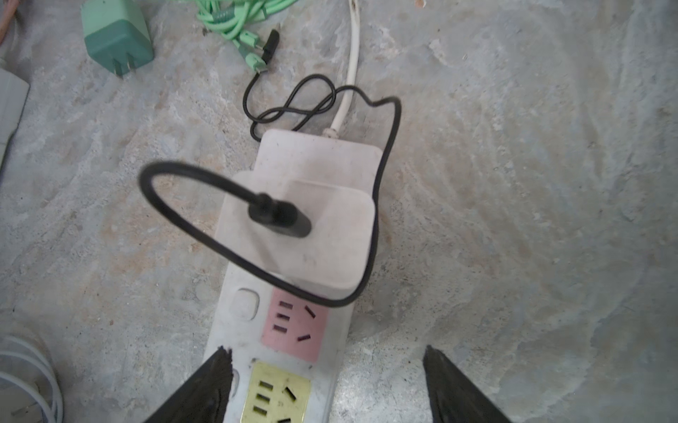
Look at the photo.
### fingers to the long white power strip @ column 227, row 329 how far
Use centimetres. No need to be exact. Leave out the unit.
7

